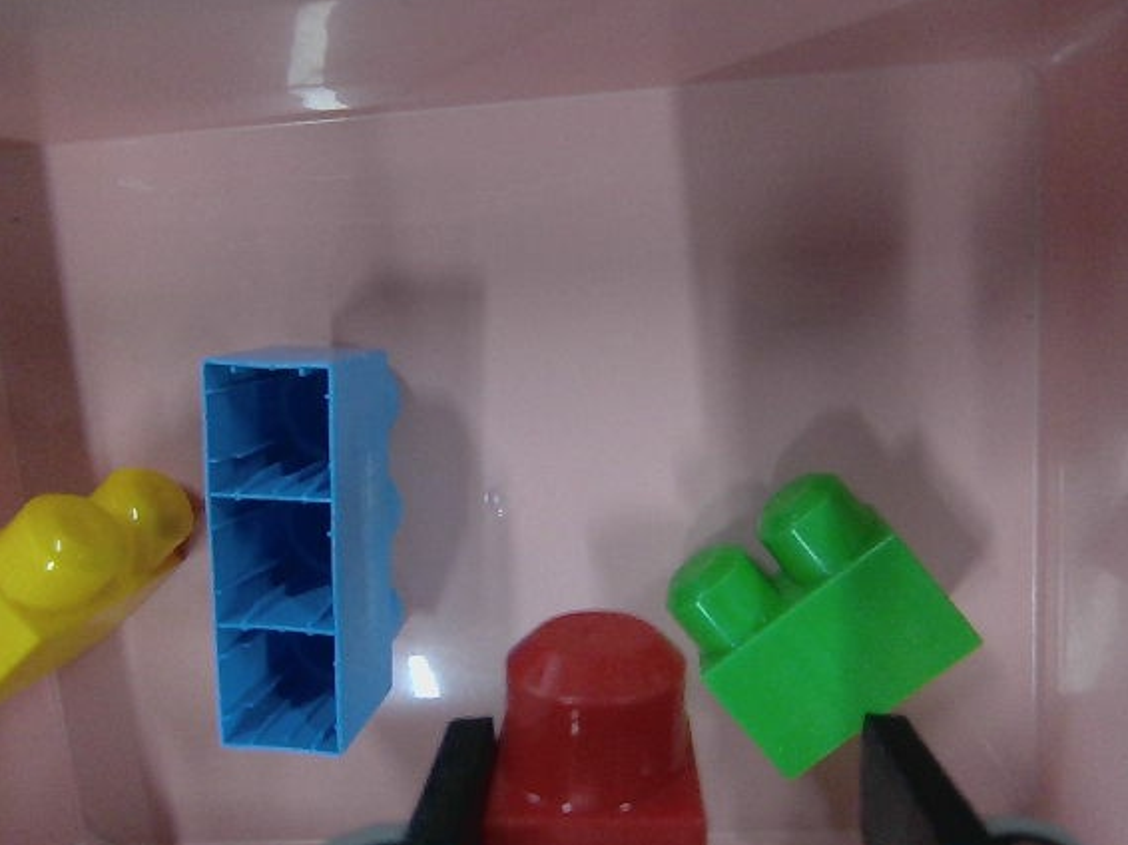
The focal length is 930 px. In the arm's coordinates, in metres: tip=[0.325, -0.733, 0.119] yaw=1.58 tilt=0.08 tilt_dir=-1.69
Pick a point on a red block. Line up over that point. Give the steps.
Red block: pixel (596, 816)
Spot straight below the gripper: (676, 762)
Offset right in the picture ≈ -0.012 m
Offset up in the picture ≈ 0.001 m
Picture right, in the arm's axes = (cos(yaw), sin(yaw)) = (cos(1.58), sin(1.58)) = (-0.009, 1.000)
Picture up, in the arm's axes = (-sin(yaw), cos(yaw)) = (-1.000, -0.009)
Move = offset right × picture right + offset up × picture up = -0.012 × (-0.009, 1.000) + 0.001 × (-1.000, -0.009) = (-0.001, -0.012) m
New position = tip + move = (0.325, -0.733) + (-0.001, -0.012) = (0.324, -0.745) m
Distance to move = √((-0.001)² + (-0.012)²) = 0.012 m
Lined up before moving (within 0.02 m)? 0.012 < 0.02, so yes
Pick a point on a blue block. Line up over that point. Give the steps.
Blue block: pixel (299, 497)
Spot straight below the gripper: (676, 762)
Offset right in the picture ≈ -0.087 m
Offset up in the picture ≈ 0.038 m
Picture right, in the arm's axes = (cos(yaw), sin(yaw)) = (cos(1.58), sin(1.58)) = (-0.009, 1.000)
Picture up, in the arm's axes = (-sin(yaw), cos(yaw)) = (-1.000, -0.009)
Move = offset right × picture right + offset up × picture up = -0.087 × (-0.009, 1.000) + 0.038 × (-1.000, -0.009) = (-0.037, -0.087) m
New position = tip + move = (0.325, -0.733) + (-0.037, -0.087) = (0.288, -0.820) m
Distance to move = √((-0.037)² + (-0.087)²) = 0.095 m
Lined up before moving (within 0.02 m)? 0.095 ≥ 0.02, so no
